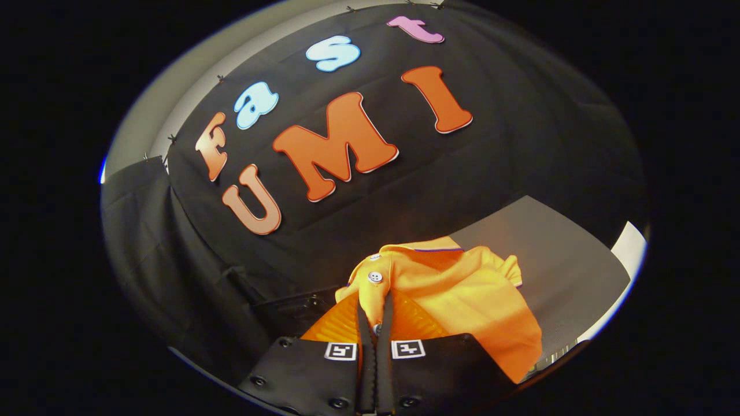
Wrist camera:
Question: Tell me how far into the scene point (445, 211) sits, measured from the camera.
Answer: approx. 68.5 centimetres

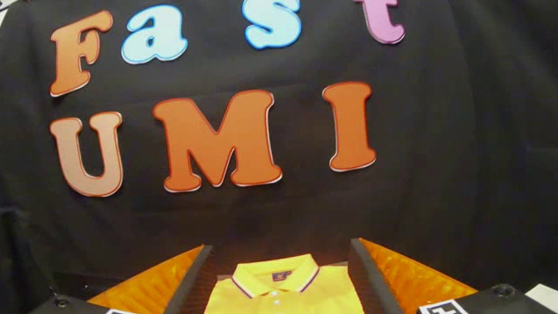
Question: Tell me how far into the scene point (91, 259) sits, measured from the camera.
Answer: approx. 90.1 centimetres

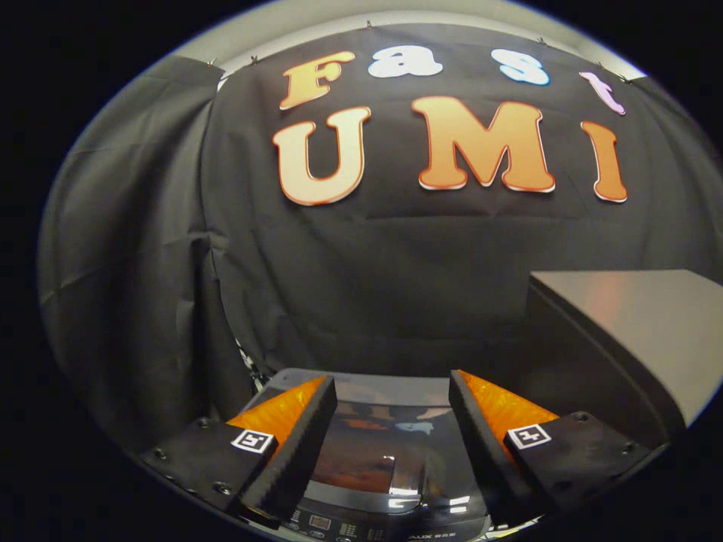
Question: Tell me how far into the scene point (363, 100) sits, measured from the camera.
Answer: approx. 57.0 centimetres

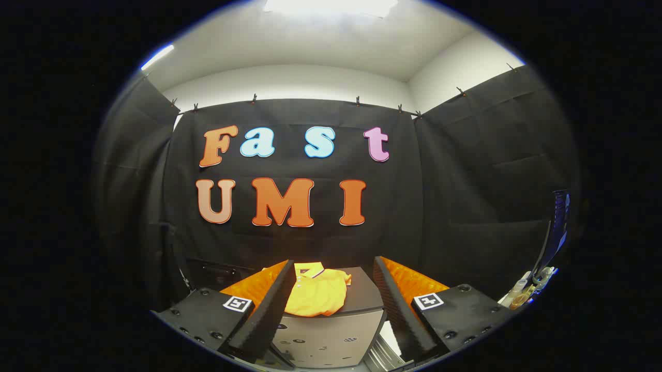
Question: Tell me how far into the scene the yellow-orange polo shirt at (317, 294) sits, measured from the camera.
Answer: approx. 39.9 centimetres

